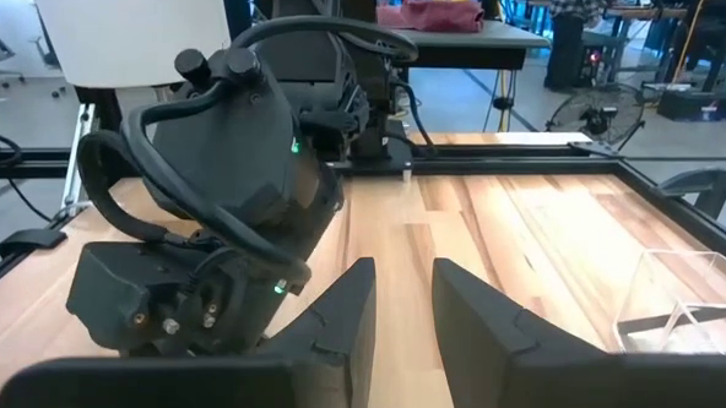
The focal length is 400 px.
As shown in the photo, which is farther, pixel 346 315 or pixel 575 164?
pixel 575 164

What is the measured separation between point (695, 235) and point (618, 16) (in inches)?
155.32

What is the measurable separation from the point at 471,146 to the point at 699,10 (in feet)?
13.27

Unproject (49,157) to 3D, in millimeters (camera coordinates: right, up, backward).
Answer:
(-463, 69, -592)

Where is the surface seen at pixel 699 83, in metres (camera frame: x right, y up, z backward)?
(3.018, 1.077, -3.477)

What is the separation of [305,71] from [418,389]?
0.737 ft

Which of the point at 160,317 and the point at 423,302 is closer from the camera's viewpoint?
the point at 160,317

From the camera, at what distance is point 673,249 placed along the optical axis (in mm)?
411

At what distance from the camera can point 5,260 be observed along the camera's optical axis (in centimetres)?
40.4

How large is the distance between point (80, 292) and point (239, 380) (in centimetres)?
18.1

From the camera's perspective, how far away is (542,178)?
56.1 cm

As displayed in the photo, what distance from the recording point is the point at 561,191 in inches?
20.63

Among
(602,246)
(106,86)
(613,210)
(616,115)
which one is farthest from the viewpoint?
(616,115)

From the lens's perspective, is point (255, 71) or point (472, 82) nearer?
point (255, 71)

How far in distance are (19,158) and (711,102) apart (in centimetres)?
439.7

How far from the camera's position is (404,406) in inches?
10.30

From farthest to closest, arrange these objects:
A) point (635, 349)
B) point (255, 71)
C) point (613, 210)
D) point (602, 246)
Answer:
point (613, 210) > point (602, 246) > point (635, 349) > point (255, 71)

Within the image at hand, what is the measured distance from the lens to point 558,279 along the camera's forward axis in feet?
1.22

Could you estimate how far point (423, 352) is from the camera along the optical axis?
0.30 m

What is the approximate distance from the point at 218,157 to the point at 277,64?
0.11 m

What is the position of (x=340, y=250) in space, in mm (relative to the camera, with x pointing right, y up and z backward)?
(-23, -49, -415)

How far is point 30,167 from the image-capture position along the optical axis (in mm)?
570

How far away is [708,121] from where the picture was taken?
10.656 feet
